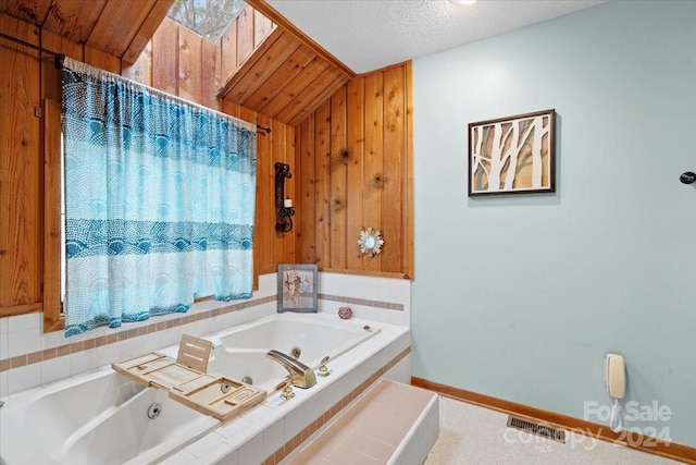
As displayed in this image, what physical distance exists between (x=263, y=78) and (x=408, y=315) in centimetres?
219

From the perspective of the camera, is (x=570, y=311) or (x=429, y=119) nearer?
(x=570, y=311)

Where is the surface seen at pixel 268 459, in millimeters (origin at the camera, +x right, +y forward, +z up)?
(-331, 1330, -936)

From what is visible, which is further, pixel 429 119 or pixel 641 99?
pixel 429 119

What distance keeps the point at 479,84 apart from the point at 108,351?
2956 mm

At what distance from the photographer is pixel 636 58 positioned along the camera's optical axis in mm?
1871

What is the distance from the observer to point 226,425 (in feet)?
4.33

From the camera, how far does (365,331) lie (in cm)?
247

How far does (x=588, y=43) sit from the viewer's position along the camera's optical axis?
6.52 feet

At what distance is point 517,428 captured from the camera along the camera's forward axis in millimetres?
2055

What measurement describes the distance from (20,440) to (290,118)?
268 centimetres

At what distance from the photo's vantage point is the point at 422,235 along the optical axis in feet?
8.48

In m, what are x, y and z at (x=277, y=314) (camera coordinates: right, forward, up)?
(-0.64, 2.93, -0.74)

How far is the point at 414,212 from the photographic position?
262cm

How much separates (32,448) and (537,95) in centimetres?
316

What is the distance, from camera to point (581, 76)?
202cm

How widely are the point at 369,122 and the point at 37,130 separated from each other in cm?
216

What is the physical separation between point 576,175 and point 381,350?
1690 millimetres

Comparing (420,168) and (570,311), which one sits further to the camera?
(420,168)

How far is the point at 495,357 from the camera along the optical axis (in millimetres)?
2297

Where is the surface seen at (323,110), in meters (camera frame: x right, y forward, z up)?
(-0.23, 3.04, 1.15)

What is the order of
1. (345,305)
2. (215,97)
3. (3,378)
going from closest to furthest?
(3,378), (215,97), (345,305)

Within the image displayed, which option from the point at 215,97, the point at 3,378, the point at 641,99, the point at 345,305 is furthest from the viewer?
the point at 345,305
